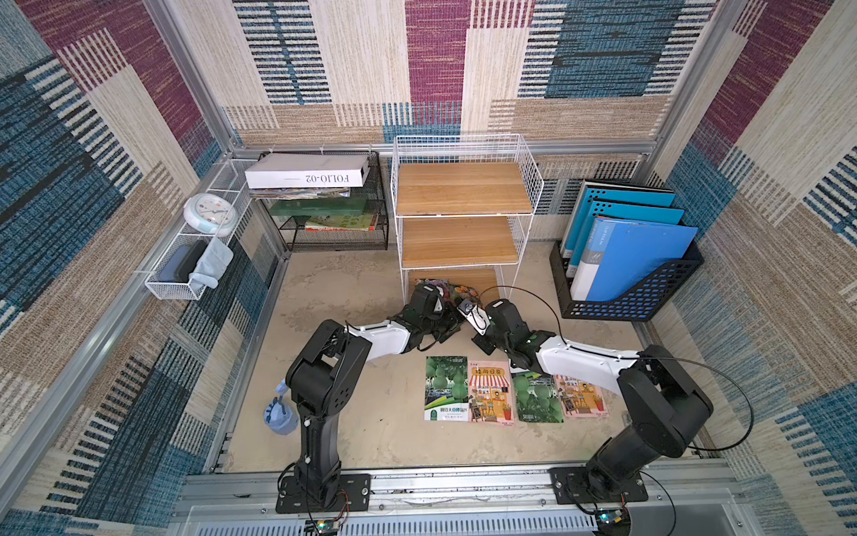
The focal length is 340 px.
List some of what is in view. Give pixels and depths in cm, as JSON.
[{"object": "dark blue case", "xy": [182, 261], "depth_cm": 66.3}, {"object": "black file holder", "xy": [642, 299], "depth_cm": 94.0}, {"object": "white folio box", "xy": [275, 169], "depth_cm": 80.8}, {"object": "red green book", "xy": [357, 222], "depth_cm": 102.8}, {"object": "green book in tray", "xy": [354, 206], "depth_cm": 103.3}, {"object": "blue folder front", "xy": [619, 256], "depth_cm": 88.9}]
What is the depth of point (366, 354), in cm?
54.0
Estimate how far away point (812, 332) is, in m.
0.60
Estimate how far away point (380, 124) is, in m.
0.92
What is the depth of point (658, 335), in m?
1.01
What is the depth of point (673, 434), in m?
0.45
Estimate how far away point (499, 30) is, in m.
0.75
